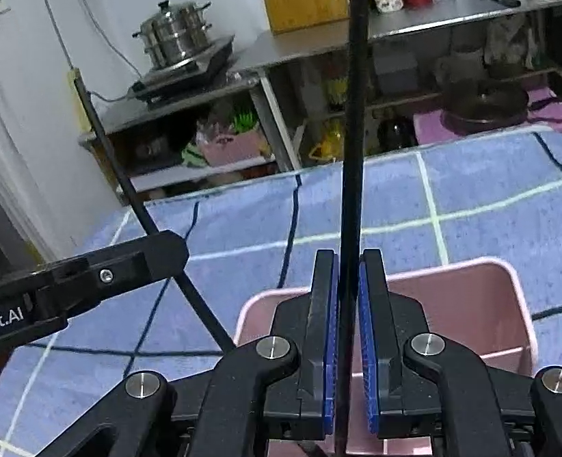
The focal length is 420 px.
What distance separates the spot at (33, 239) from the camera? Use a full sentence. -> As far as I can tell, the spot at (33, 239) is 4.4 feet from the camera.
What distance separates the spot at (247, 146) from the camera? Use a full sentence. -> As far as I can tell, the spot at (247, 146) is 4.4 feet from the camera.
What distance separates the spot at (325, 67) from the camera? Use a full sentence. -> As far as I can tell, the spot at (325, 67) is 4.7 feet from the camera.
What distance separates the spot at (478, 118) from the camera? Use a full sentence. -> As far as I can tell, the spot at (478, 118) is 3.9 feet from the camera.
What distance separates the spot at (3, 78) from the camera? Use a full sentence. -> As far as I can tell, the spot at (3, 78) is 3.5 feet from the camera.
